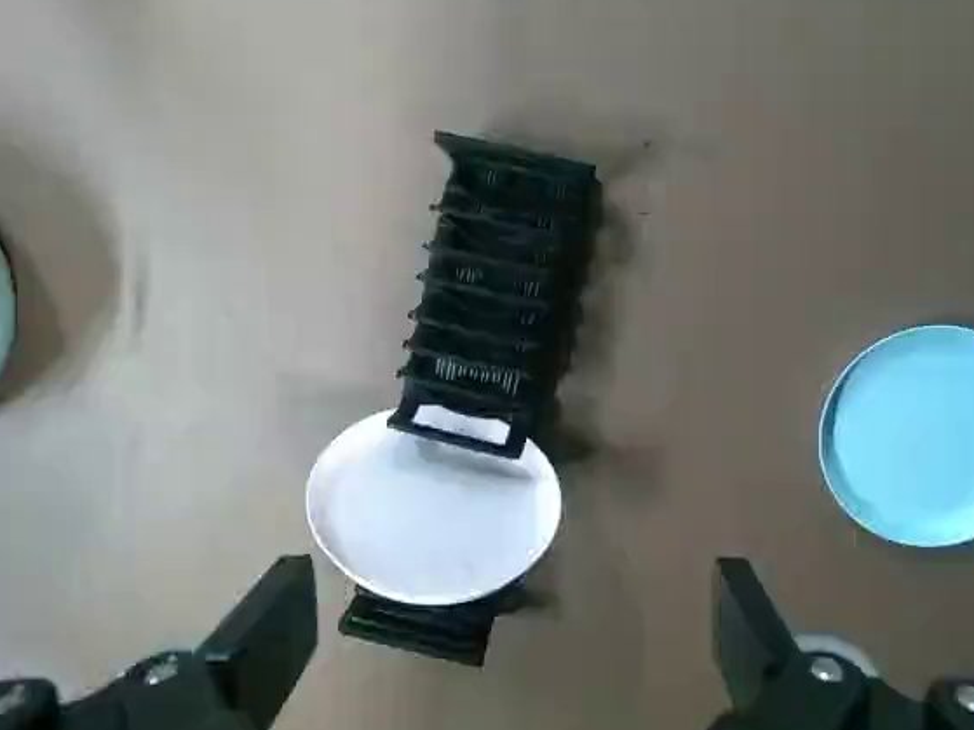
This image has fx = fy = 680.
Prompt: Estimate the distance from the fingertips to the white plate seen at (432,523).
Response: approx. 0.361 m

